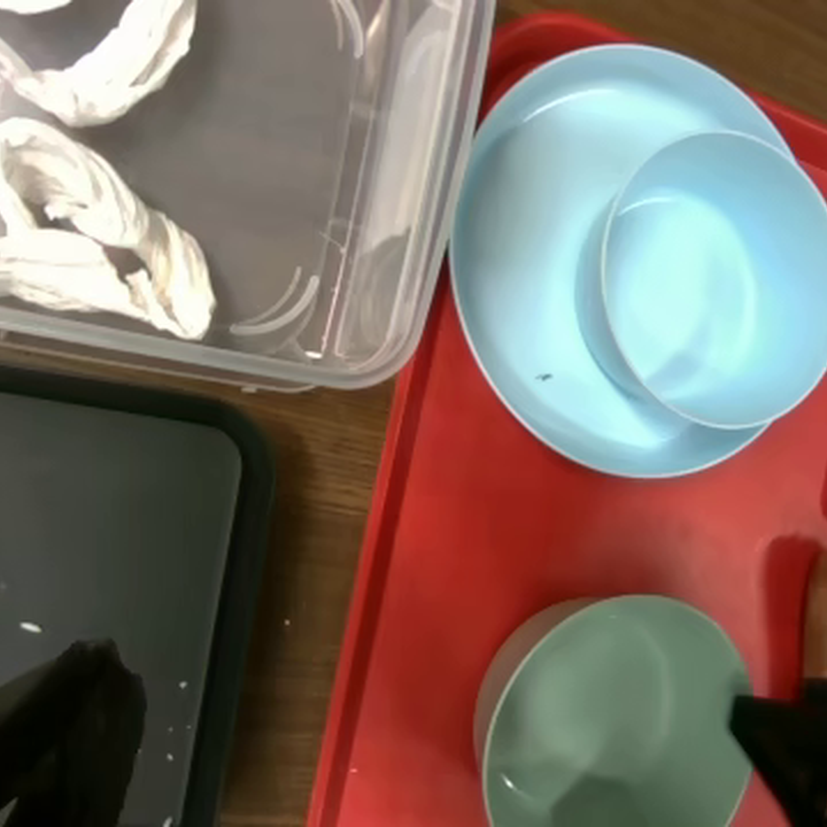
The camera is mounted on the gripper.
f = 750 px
[request] What's the distance between the gripper's fingertips and the plate at [605, 104] in mm? A rough figure will do.
[reply] 292mm
[request] How much does the wrist need to advance for the fingertips to be even with the pale blue round bowl at [713, 290] in mm? A rough figure will do.
[reply] 269mm
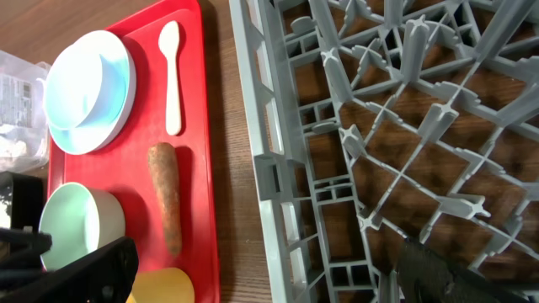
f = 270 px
[request] What's the distance between the gripper's fingertips and the plate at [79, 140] in mm? A rough figure will do.
[reply] 400mm
[request] How much does the wrist need to advance for the fingertips to be even with the red tray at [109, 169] in mm? A rough figure will do.
[reply] 262mm
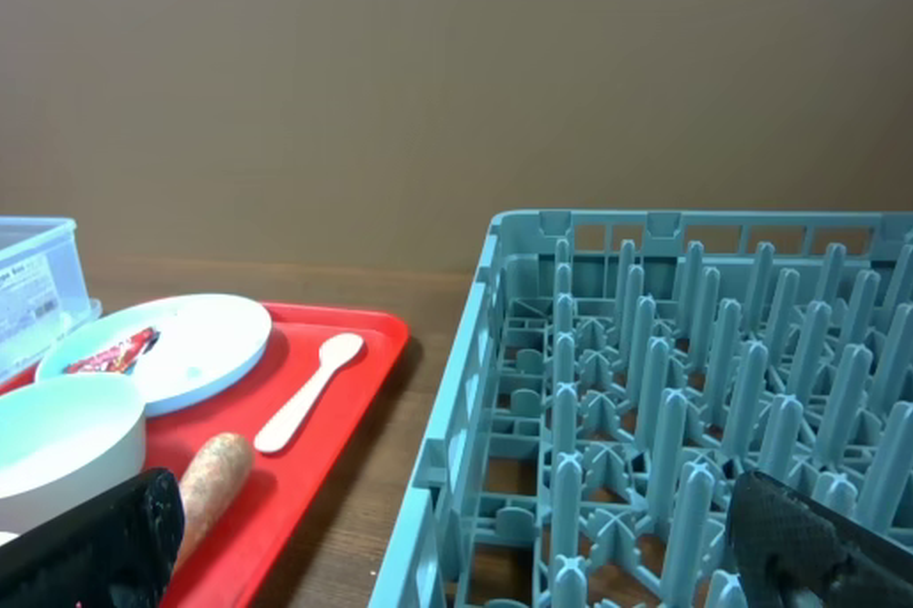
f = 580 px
[request] What's the distance between the gripper's fingertips and the red tray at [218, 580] in mm? A rough figure will do.
[reply] 266mm
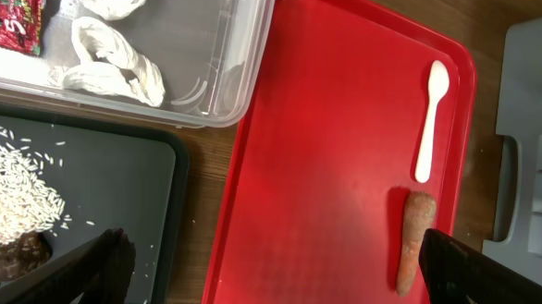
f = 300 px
[request] What's the distance between the gripper's fingertips and the tapered orange carrot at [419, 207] in mm? A rough figure will do.
[reply] 304mm
